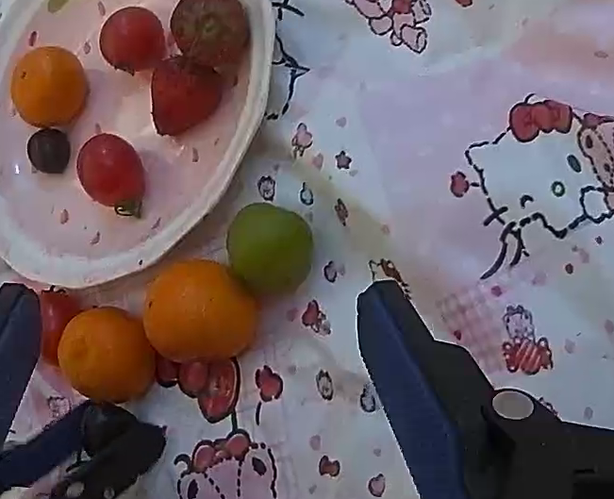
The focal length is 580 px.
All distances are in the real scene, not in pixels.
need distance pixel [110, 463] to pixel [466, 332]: Between pixel [110, 463] and pixel [466, 332], the distance is 13.9 centimetres.
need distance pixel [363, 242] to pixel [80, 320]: Between pixel [363, 242] and pixel [80, 320], the distance is 12.4 centimetres.
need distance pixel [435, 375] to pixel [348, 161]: Between pixel [435, 375] and pixel [348, 161], the distance is 12.3 centimetres.
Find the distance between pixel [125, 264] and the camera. From the viewpoint of this photo, pixel [125, 264] is 23.3 centimetres away.
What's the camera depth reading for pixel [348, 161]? Pixel [348, 161] has a depth from the camera of 20.4 centimetres.
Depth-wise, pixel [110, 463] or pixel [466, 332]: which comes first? The nearer to the camera, of pixel [110, 463] and pixel [466, 332], is pixel [466, 332].
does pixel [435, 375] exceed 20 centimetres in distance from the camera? nope
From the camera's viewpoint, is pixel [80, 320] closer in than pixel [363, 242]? nope
